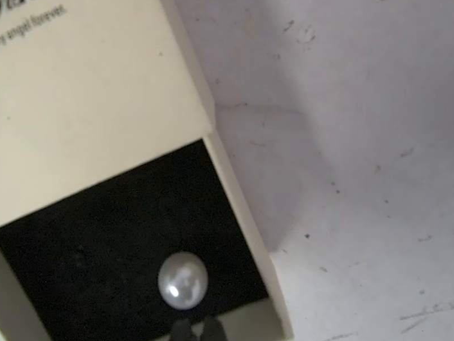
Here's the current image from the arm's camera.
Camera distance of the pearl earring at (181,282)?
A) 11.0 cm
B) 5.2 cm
A) 11.0 cm
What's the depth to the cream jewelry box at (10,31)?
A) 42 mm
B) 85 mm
B) 85 mm
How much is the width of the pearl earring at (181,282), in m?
0.015 m.
